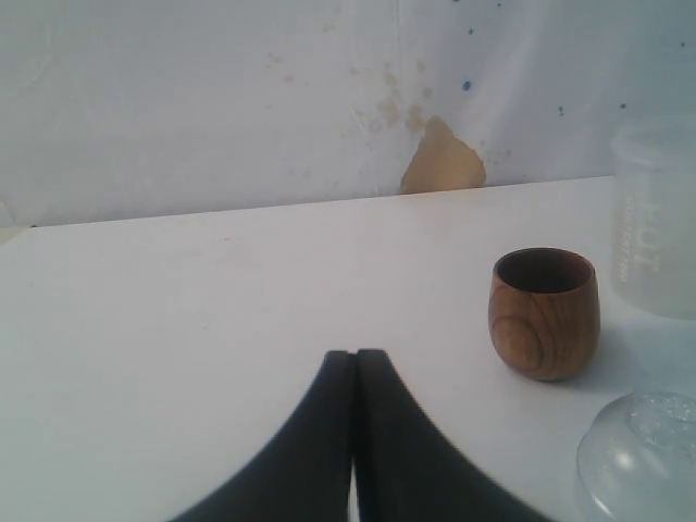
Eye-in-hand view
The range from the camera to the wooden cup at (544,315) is 34.5 cm.
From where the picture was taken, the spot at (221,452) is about 35.2 cm away.
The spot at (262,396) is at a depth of 39.5 cm.
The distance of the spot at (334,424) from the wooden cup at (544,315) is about 29.2 cm.
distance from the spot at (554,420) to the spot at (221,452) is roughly 21.5 cm
